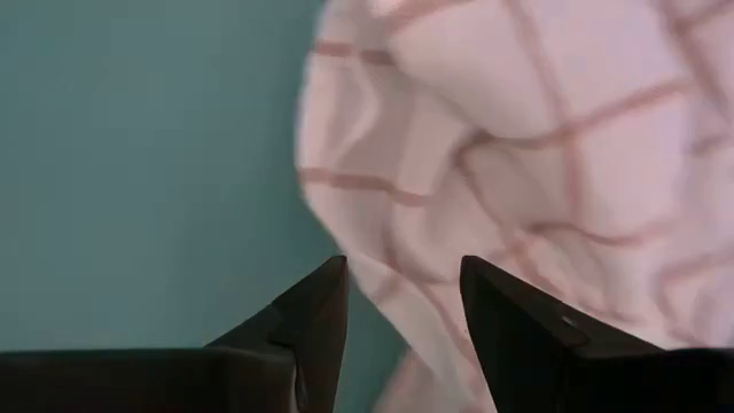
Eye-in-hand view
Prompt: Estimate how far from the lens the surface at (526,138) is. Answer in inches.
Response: About 4.8 in.

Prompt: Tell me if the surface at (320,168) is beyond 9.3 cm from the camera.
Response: Yes.

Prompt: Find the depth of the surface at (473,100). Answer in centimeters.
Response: About 12.3 cm.

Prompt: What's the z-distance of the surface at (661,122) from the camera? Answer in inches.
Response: About 5.0 in.

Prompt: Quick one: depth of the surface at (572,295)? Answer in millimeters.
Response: About 144 mm.

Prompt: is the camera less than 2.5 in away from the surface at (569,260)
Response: No.

